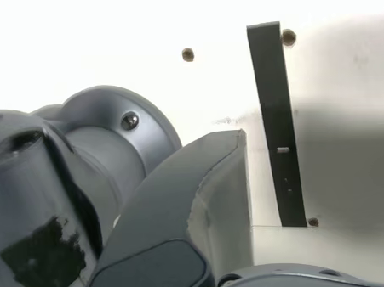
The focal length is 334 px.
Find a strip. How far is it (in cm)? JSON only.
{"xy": [276, 122], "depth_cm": 22.0}
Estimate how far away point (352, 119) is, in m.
0.21
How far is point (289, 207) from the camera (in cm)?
25.1
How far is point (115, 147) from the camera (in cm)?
22.2
